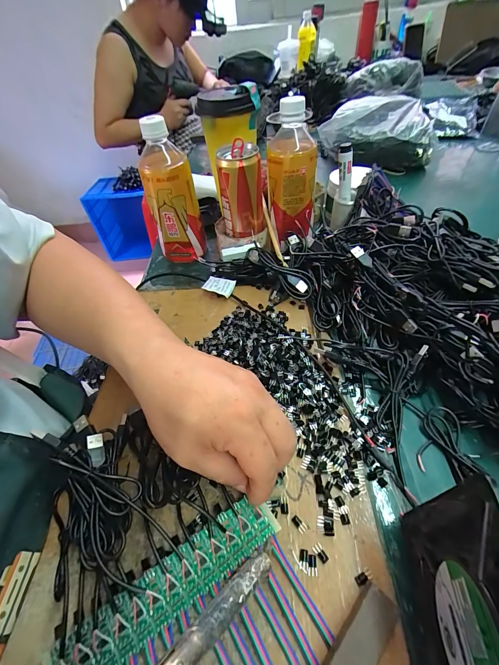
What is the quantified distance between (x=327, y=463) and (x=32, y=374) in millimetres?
336

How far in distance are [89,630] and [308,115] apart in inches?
41.67

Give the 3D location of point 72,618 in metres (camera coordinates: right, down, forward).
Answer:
(-0.117, 0.189, 0.191)

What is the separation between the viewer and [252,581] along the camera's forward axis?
0.157 meters

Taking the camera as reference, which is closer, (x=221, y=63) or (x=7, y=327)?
(x=7, y=327)

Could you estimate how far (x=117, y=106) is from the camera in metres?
1.010

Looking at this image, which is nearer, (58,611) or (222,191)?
(58,611)

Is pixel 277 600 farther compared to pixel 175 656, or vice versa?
pixel 277 600

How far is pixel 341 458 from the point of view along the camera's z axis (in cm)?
24.5

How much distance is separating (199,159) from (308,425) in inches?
32.91

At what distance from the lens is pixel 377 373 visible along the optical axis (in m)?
0.289

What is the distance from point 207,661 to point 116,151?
6.017 feet

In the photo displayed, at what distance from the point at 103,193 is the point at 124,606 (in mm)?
1839

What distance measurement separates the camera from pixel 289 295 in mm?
370

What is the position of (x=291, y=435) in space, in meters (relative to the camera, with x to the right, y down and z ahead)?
(0.030, 0.074, 0.205)

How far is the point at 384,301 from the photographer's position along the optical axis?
0.323 meters

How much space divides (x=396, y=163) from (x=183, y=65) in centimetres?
89.0

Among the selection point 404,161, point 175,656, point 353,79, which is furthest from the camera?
point 353,79

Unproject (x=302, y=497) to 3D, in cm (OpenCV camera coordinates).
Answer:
(4.3, 13.3, 23.3)

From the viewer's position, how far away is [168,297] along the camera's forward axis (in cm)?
40.9

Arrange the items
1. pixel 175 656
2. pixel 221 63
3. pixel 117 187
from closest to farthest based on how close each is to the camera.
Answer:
1. pixel 175 656
2. pixel 221 63
3. pixel 117 187

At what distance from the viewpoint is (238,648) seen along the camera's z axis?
7.08 inches

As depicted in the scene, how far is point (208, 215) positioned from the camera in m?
0.530
